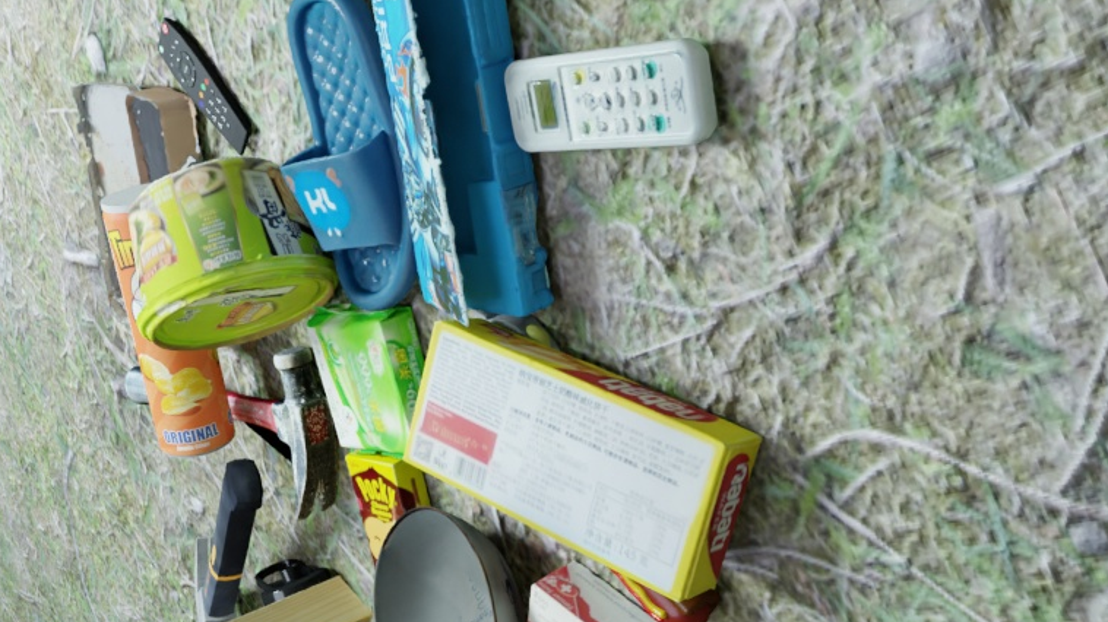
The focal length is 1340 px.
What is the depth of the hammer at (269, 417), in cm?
116.2
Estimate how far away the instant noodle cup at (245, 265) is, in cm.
94.9
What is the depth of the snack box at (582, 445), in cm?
74.8
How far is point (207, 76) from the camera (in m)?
1.01
